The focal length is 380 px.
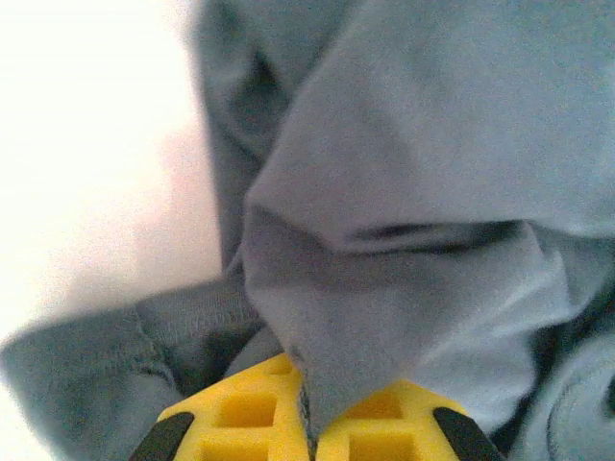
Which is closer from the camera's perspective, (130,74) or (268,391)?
(268,391)

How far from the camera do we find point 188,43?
11.9 cm

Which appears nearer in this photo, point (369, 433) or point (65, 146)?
point (369, 433)

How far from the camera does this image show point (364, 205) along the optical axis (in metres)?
0.095

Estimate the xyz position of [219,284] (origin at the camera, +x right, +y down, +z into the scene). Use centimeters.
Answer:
(-3.0, 1.9, 12.8)

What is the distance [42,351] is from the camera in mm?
114

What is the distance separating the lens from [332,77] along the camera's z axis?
0.092 metres

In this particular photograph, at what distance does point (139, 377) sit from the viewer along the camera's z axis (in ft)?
0.378

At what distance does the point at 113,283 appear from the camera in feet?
0.415

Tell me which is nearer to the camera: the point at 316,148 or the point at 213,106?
the point at 316,148

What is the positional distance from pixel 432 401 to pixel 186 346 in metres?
0.082

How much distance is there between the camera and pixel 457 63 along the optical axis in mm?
92

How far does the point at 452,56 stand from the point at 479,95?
0.012 meters

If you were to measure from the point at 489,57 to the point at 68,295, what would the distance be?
14.3 centimetres

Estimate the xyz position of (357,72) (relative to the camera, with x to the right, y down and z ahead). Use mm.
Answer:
(12, -38, 91)

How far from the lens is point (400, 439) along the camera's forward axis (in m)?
0.059

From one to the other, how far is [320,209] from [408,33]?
4.8 cm
